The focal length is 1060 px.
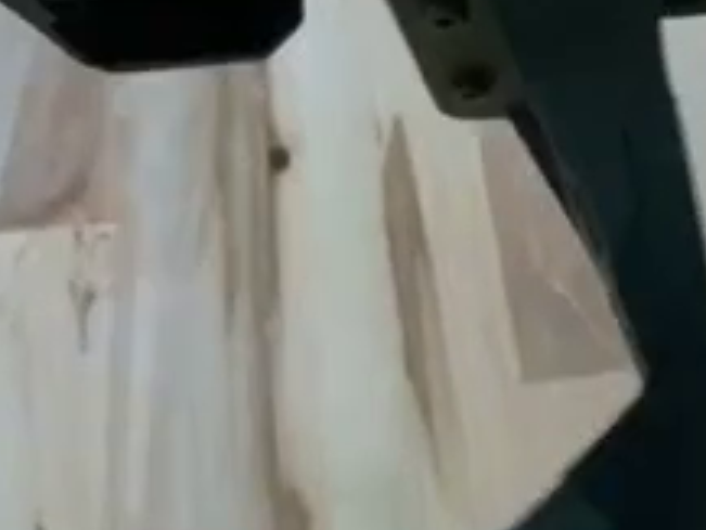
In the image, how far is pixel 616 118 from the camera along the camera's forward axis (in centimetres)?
11.1

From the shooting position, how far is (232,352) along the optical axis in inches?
9.80

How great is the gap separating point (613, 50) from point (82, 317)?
0.173 m

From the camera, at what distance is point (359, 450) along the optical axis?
234 mm

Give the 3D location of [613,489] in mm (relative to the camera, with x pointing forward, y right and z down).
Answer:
(70, 18, 15)

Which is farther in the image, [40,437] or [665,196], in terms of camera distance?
[40,437]

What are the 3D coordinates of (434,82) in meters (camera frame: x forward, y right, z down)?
(0.144, 0.011, -0.025)

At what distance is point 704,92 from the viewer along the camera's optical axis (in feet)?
0.917

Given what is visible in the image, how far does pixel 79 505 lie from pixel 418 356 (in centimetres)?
7.4

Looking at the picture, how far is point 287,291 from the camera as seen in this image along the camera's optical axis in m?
0.256

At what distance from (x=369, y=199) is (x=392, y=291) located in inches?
1.06

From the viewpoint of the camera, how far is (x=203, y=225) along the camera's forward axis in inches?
10.54

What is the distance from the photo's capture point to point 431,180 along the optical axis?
0.270 meters

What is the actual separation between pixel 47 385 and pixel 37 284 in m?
0.026

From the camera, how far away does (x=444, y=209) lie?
10.42 inches

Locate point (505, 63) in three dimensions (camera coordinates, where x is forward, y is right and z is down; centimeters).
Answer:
(11.6, 1.7, -2.2)

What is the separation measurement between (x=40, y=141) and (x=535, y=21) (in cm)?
19.6

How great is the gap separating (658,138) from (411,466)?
0.442ft

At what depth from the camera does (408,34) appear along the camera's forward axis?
13.2 centimetres
